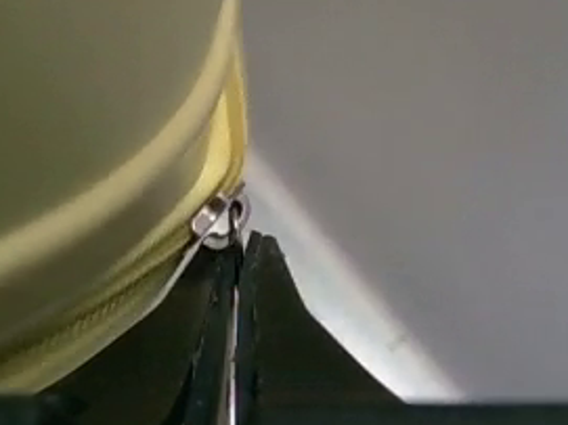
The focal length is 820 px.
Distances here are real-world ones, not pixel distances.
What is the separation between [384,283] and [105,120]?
170 mm

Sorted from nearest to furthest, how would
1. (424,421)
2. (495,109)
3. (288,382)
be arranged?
1. (424,421)
2. (288,382)
3. (495,109)

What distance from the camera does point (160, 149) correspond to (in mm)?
133

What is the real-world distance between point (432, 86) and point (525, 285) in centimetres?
6.2

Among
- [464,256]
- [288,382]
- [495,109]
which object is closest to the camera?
[288,382]

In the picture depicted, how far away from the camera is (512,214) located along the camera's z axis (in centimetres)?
22.6

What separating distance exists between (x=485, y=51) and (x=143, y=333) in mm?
141

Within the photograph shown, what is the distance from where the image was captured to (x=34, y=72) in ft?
0.371

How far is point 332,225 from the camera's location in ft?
0.944

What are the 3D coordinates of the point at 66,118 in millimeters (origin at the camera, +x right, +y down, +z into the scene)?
(-32, -14, 120)

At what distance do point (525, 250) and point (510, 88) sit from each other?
0.047 metres

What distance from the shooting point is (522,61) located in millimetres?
202

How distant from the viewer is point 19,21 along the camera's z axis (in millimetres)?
108

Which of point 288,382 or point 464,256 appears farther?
point 464,256

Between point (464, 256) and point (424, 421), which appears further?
point (464, 256)

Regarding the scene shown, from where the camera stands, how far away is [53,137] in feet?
0.395

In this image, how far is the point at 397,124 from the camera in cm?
24.3

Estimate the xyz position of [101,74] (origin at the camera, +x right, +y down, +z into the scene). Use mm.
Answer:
(-27, -20, 119)

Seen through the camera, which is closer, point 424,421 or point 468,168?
point 424,421

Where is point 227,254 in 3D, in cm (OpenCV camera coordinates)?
(-0.9, 0.7, 13.5)

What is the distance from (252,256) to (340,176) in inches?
5.61

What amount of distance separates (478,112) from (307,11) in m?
0.066

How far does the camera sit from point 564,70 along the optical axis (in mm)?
194
